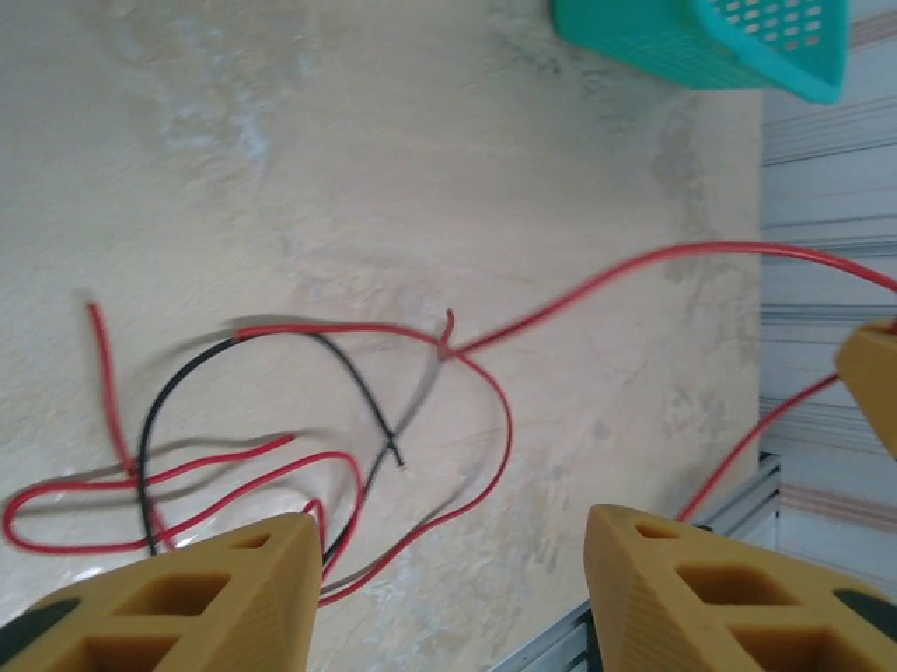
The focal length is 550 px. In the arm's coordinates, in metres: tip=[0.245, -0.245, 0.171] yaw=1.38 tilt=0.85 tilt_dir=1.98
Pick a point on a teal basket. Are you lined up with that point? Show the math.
Teal basket: pixel (659, 28)
Where the gripper would land, going straight down: (169, 415)
Gap right in the image ≈ 0.218 m
Gap up in the image ≈ 0.194 m
Image right, in the arm's axes = (cos(yaw), sin(yaw)) = (cos(1.38), sin(1.38)) = (0.190, 0.982)
Image up, in the arm's axes = (-sin(yaw), cos(yaw)) = (-0.982, 0.190)
Move = gap right · image right + gap up · image up = 0.218 · (0.190, 0.982) + 0.194 · (-0.982, 0.190) = (-0.149, 0.251) m
Goal = tip + move = (0.245, -0.245) + (-0.149, 0.251) = (0.096, 0.006) m
Length of the move = √((-0.149)² + 0.251²) = 0.292 m
Lined up (within 0.02 m)? 0.292 ≥ 0.02, so no
